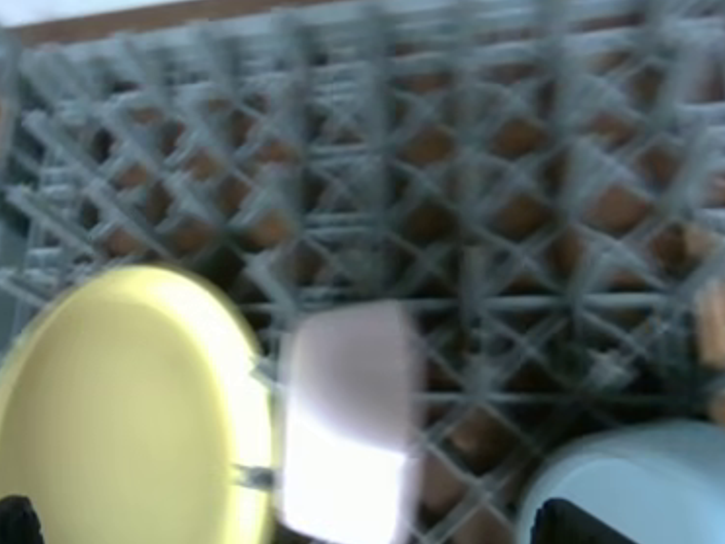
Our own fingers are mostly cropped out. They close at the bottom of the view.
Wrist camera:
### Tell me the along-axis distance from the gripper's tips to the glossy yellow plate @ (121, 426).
17.6 centimeters

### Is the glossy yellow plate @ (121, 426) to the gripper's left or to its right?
left

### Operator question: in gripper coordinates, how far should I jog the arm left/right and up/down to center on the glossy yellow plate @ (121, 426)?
7.3 centimeters left and 11.0 centimeters down

